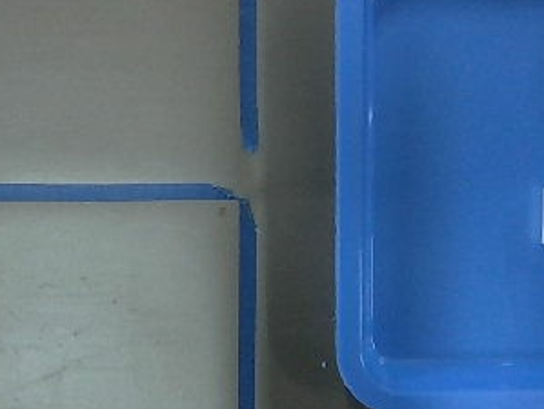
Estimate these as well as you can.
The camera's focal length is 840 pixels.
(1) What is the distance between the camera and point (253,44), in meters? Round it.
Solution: Depth: 0.48 meters.
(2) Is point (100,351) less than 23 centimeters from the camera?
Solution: No.
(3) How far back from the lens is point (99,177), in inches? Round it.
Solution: Approximately 19 inches.
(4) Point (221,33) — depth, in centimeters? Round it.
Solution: 48 centimeters.
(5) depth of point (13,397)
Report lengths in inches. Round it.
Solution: Roughly 19 inches from the viewpoint.
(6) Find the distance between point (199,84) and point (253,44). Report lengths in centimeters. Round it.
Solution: Approximately 4 centimeters.
